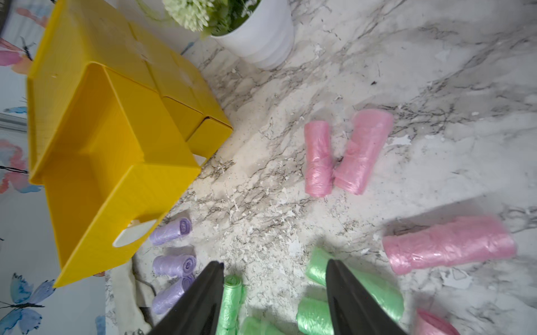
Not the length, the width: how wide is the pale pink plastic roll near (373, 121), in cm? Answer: It measures about 4.1 cm.
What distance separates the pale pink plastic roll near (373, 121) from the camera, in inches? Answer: I'd say 9.2 in.
